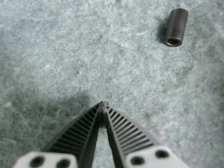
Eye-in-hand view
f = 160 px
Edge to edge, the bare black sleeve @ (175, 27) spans 0.017 m.
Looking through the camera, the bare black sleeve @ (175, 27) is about 0.151 m away.
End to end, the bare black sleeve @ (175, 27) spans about 0.037 m.
